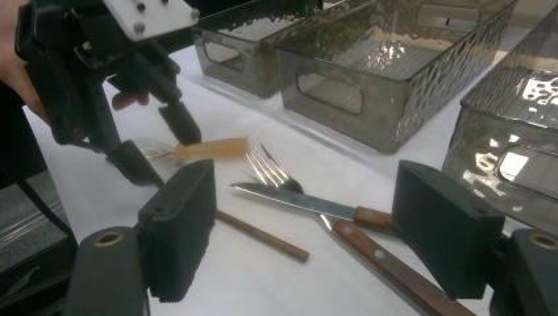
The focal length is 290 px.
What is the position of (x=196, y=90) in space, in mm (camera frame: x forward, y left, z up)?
(417, 120, 99)

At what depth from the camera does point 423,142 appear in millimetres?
278

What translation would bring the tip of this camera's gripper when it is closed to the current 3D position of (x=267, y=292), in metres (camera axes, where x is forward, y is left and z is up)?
(0.073, 0.016, -0.081)

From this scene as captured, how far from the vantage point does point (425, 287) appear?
0.17 m

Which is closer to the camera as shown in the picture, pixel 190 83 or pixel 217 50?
pixel 217 50

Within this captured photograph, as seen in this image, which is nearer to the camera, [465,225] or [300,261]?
[465,225]

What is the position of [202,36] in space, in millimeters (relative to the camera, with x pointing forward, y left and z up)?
(396, 106, 169)

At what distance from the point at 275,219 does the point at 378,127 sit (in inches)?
4.85

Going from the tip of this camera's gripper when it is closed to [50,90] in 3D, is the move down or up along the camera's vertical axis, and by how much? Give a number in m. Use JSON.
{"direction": "up", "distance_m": 0.047}

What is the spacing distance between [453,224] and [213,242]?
0.591 ft

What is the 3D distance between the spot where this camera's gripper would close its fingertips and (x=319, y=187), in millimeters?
141

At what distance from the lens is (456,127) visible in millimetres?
199

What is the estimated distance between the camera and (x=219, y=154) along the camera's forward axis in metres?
0.29

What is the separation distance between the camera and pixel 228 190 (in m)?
0.26

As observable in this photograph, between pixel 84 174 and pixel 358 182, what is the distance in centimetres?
27.9

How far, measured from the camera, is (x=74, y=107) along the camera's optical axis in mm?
175

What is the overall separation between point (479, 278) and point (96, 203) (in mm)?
295

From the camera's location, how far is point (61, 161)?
32.3 centimetres

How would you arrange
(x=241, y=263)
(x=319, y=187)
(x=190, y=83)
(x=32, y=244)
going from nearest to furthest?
1. (x=241, y=263)
2. (x=319, y=187)
3. (x=190, y=83)
4. (x=32, y=244)

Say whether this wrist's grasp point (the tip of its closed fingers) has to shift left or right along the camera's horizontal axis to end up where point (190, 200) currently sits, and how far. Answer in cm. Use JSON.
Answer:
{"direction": "left", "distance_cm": 3.2}

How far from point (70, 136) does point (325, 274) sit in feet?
0.61

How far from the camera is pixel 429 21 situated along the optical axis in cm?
41.8

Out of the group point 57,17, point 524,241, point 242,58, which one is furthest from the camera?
point 242,58

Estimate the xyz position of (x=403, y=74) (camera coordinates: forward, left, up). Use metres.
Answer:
(0.381, -0.167, 0.112)

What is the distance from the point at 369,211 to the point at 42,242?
1.26 meters

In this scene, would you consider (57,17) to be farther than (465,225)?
Yes

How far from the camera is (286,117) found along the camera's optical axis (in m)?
0.34
